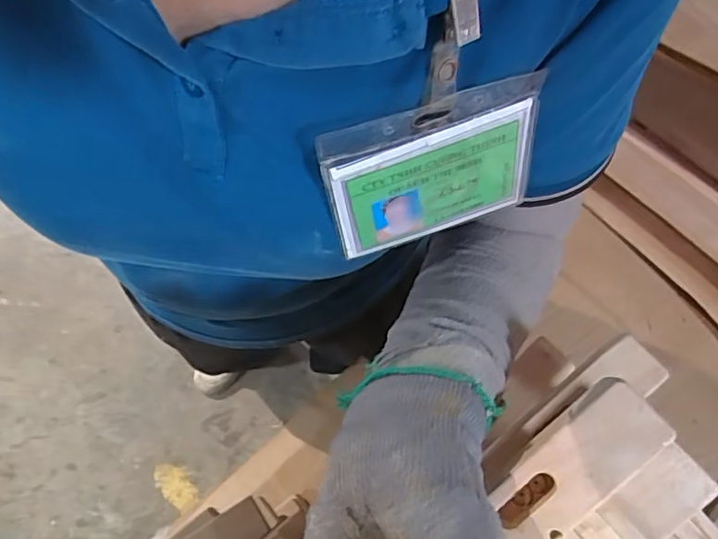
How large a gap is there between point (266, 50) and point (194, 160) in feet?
0.213

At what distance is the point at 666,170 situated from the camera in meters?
0.537

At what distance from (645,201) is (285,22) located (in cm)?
49.0

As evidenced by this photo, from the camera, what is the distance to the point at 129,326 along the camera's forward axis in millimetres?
1263

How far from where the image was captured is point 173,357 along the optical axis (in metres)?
1.323

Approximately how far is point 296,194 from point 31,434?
1.344m

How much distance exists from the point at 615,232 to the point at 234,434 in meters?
0.967

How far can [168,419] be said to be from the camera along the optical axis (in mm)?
1292

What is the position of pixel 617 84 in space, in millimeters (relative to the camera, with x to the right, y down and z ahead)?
(118, -84, 251)

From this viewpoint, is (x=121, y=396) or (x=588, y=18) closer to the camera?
(x=588, y=18)

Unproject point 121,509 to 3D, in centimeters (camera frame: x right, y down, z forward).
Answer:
(-53.6, 54.2, 124.5)

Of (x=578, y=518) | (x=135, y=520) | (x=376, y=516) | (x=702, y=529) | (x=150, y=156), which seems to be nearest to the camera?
(x=376, y=516)

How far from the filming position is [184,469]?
1.260 m

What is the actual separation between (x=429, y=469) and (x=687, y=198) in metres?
0.471

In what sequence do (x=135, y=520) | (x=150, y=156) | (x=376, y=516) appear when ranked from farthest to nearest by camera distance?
(x=135, y=520) → (x=150, y=156) → (x=376, y=516)

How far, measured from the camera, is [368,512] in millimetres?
202

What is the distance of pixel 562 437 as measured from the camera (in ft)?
0.738

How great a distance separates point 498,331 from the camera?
0.274 metres

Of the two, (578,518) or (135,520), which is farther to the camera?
(135,520)

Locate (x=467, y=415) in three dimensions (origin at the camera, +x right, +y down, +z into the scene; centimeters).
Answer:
(4.3, 5.8, 22.0)

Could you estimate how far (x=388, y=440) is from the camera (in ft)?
0.670

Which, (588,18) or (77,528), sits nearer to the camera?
(588,18)

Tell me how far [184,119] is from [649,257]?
1.867 ft
